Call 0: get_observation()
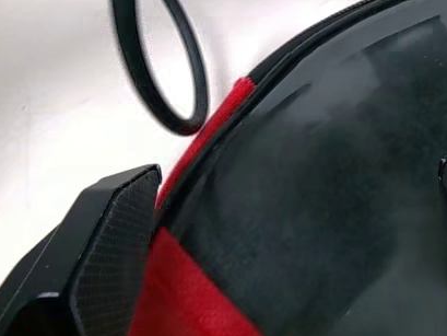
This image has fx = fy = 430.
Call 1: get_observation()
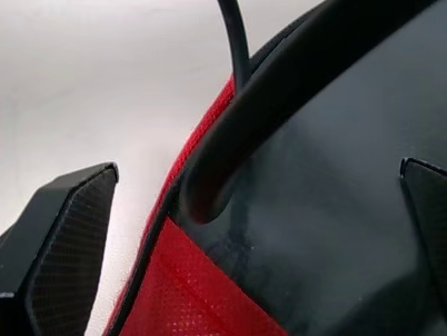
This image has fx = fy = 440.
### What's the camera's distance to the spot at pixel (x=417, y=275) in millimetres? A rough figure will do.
About 98 mm

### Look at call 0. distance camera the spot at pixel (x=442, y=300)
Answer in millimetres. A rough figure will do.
About 92 mm

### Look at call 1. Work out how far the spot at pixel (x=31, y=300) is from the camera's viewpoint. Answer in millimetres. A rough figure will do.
About 60 mm

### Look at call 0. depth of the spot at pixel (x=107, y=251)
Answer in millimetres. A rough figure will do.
About 72 mm

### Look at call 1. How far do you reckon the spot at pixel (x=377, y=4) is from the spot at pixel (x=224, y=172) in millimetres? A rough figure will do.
About 36 mm

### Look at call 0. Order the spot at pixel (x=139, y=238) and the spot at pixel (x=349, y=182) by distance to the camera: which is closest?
The spot at pixel (x=139, y=238)

